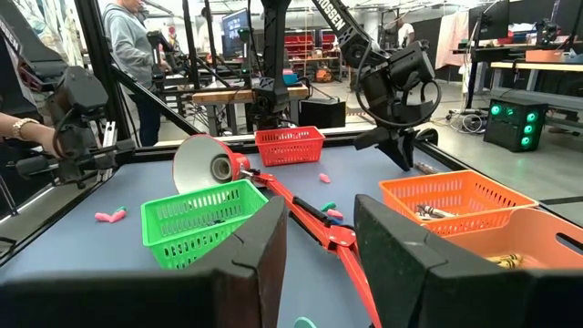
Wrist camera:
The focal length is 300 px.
Please determine whether the surface at (x=56, y=105) is closer to the camera than the surface at (x=518, y=111).
=> Yes.
Give the depth of the surface at (x=466, y=201) relative to the camera. In millimeters, please. Reply in plain English.
=> The surface at (x=466, y=201) lies at roughly 437 millimeters from the camera.
Does the camera see the surface at (x=181, y=151) at a greater distance than the surface at (x=306, y=107)?
=> No.
If I'm looking through this camera, how far away is the surface at (x=117, y=101)? In millimeters, please. Reply in plain English.
=> The surface at (x=117, y=101) is at a depth of 696 millimeters.
